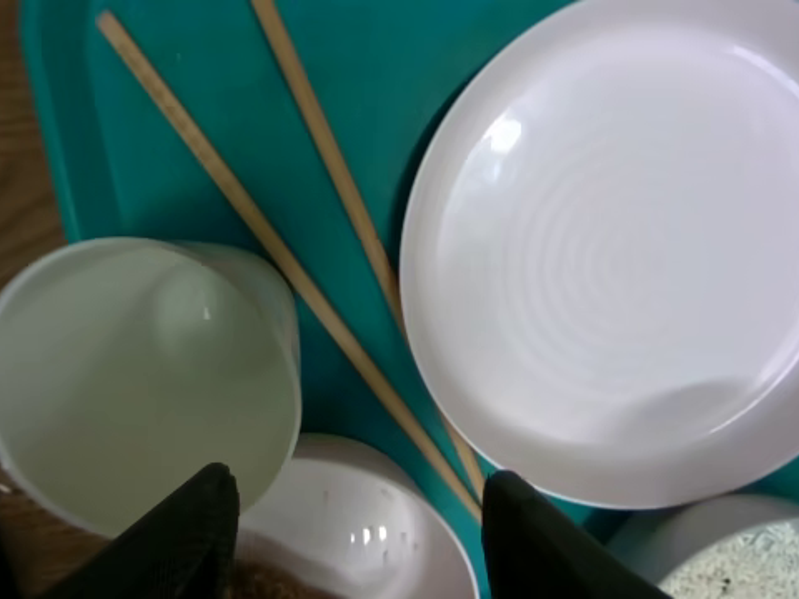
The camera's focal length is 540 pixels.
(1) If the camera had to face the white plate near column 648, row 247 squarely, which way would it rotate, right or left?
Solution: right
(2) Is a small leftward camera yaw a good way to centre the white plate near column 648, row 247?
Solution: no
